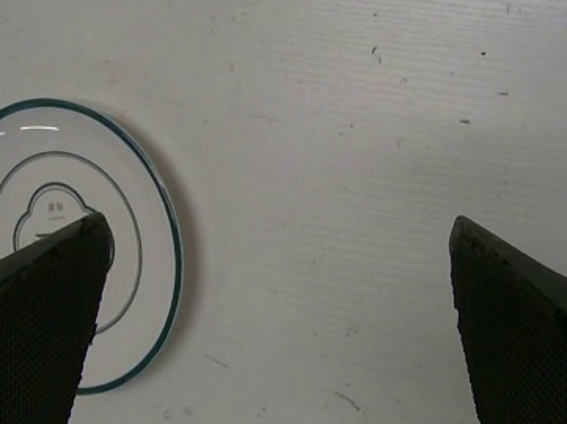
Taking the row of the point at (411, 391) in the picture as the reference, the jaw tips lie above it.
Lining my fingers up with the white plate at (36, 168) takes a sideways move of 17 cm to the left.
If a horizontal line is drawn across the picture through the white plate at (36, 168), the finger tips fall below it.
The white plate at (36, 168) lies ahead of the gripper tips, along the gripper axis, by 16 cm.
